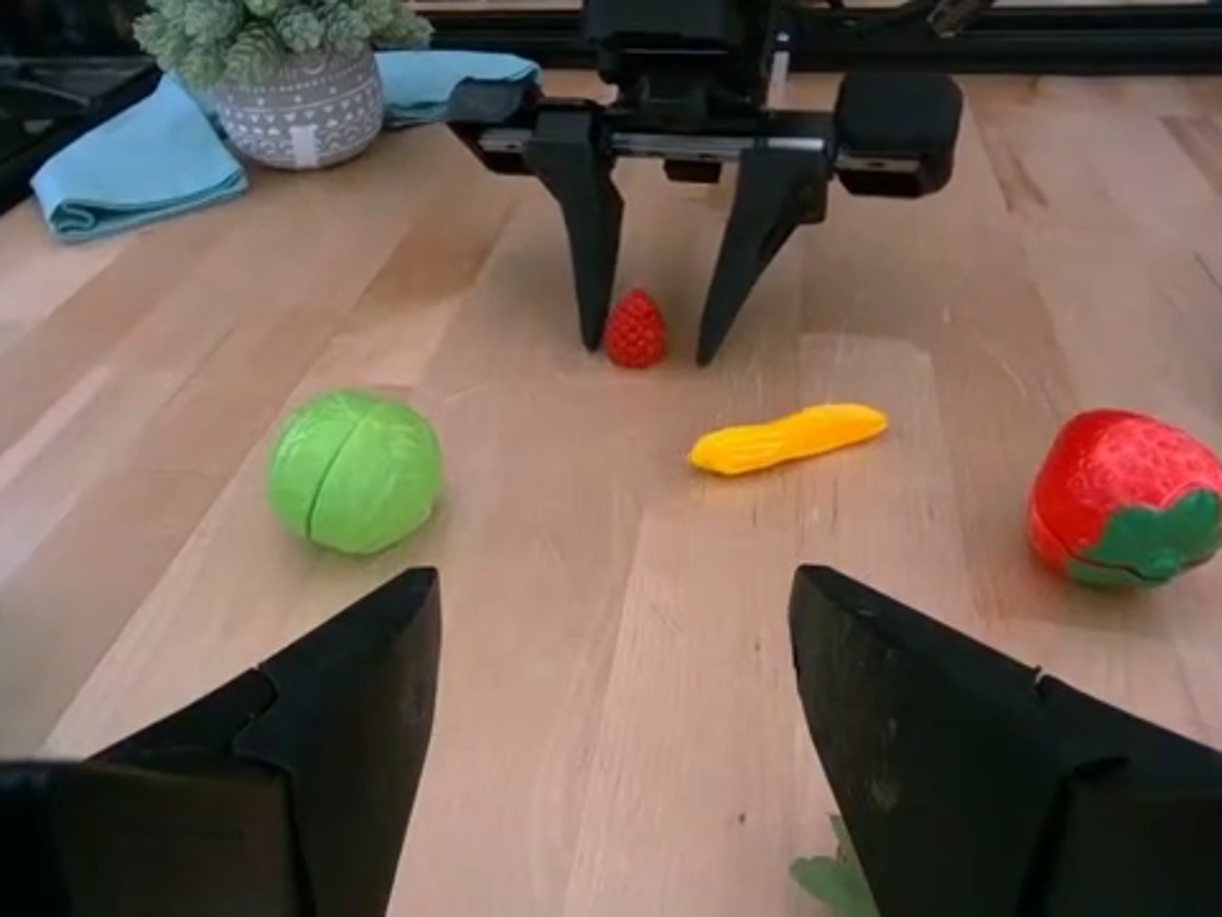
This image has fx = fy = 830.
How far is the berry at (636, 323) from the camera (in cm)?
30.5
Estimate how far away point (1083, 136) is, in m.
0.434
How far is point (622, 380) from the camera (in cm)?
30.7
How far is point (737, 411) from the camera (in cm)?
28.8
